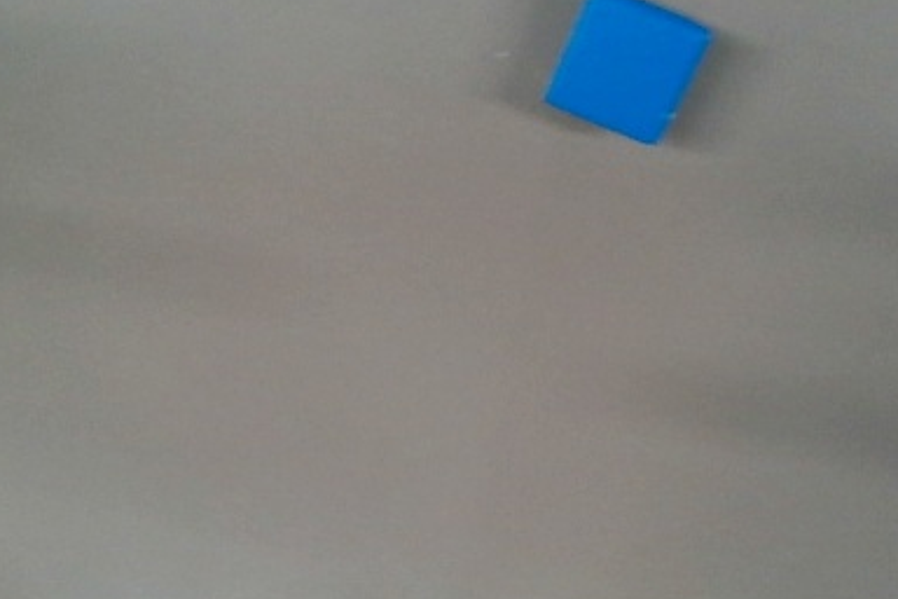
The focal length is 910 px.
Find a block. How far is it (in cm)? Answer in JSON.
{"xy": [630, 59], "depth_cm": 36.1}
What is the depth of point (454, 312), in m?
0.48
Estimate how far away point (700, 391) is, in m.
0.46
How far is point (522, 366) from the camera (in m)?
0.48
